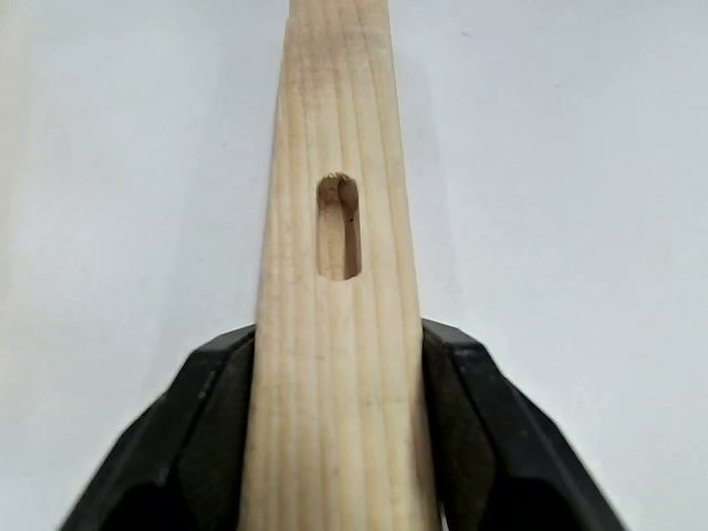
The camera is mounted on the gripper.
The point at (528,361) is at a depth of 10.1 centimeters.
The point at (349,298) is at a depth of 8.2 centimeters.
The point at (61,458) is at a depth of 9.5 centimeters.
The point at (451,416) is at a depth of 6.6 centimeters.
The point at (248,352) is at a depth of 7.8 centimeters.
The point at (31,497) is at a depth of 9.1 centimeters.
